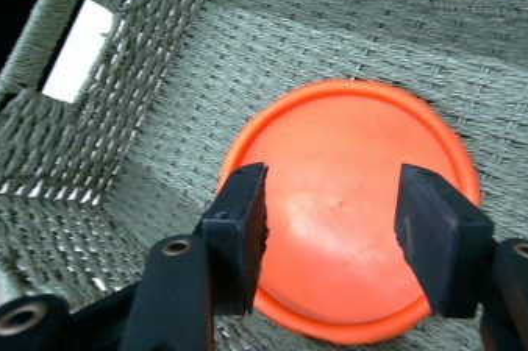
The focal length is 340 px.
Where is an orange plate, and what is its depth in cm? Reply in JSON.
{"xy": [333, 138], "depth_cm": 21.8}
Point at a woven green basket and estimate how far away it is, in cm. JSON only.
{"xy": [92, 175], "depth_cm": 30.5}
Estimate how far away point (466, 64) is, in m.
0.203
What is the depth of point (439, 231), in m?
0.075
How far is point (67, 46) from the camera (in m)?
0.452
